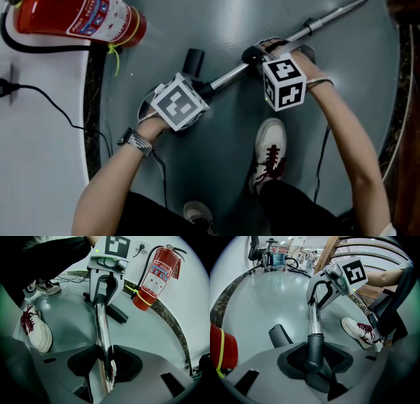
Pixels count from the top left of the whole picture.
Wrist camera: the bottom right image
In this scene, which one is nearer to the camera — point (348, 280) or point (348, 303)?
point (348, 280)

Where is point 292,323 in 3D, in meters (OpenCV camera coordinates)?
(-0.084, 0.019, 0.179)

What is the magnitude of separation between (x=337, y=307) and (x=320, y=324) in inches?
12.98

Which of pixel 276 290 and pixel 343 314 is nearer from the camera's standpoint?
pixel 276 290

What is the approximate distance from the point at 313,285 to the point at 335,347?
163 mm

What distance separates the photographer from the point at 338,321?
27.9 cm

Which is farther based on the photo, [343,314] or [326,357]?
[343,314]

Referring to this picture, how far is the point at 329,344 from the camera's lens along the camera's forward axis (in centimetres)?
8.0

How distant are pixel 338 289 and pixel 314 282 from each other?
79mm

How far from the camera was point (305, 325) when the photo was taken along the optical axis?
192 mm

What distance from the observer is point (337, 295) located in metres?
0.148

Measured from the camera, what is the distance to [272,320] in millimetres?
154

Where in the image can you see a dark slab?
(279,336)

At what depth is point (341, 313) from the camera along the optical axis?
34.7 cm

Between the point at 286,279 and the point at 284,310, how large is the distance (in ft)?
1.549

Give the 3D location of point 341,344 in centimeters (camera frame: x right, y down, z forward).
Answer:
(12.4, 11.7, 19.8)

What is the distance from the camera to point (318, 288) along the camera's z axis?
1.601 ft

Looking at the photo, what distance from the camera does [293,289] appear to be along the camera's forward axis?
1.029 ft
